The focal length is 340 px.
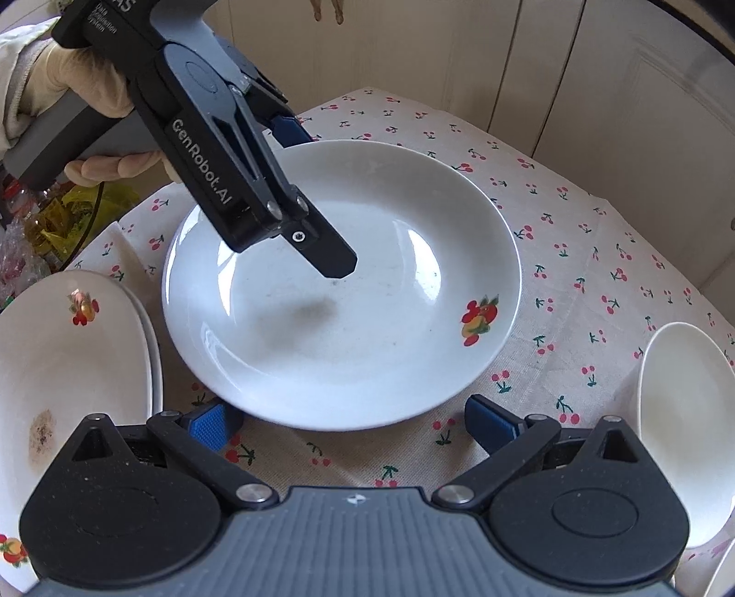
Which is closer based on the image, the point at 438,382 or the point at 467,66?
the point at 438,382

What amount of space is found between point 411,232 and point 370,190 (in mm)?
40

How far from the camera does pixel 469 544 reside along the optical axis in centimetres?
4.2

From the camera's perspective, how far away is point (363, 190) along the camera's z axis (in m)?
0.21

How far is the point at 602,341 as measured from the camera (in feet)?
0.56

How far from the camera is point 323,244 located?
147mm

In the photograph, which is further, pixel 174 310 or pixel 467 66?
pixel 467 66

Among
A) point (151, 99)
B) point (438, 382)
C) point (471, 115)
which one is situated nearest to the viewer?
point (151, 99)

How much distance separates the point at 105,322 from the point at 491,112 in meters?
0.59

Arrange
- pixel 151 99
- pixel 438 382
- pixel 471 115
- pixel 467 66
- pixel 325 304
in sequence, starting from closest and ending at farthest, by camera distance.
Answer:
1. pixel 151 99
2. pixel 438 382
3. pixel 325 304
4. pixel 467 66
5. pixel 471 115

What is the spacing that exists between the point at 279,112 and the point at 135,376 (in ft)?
0.57

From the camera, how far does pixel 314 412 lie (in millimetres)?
123

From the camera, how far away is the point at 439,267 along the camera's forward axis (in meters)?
0.19

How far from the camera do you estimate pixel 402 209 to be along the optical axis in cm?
20.9

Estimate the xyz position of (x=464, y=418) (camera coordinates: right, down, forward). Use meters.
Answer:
(0.051, 0.049, 0.151)

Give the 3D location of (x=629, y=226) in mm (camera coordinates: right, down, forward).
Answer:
(243, -79, 225)

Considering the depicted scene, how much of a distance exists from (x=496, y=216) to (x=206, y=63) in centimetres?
16.5

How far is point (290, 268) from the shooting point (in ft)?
0.63

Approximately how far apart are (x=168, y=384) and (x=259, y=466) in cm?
6.5

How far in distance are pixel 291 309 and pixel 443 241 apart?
96 millimetres

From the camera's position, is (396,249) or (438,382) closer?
(438,382)

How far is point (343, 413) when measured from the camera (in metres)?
0.12

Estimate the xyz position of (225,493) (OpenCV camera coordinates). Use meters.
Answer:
(-0.025, 0.034, 0.056)
